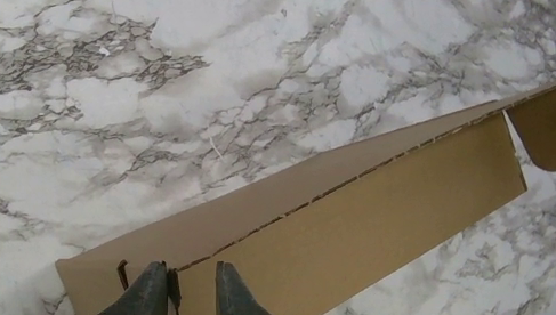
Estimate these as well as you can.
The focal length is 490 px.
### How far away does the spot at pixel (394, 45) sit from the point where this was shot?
56.8 cm

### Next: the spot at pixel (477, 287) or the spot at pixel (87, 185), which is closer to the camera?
the spot at pixel (87, 185)

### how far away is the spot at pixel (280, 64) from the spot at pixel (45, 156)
23.4 cm

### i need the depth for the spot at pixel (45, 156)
35.0 cm

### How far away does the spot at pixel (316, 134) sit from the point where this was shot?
48.6 cm

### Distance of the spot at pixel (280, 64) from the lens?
48.2 cm

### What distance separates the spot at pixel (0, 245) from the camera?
32.0 cm

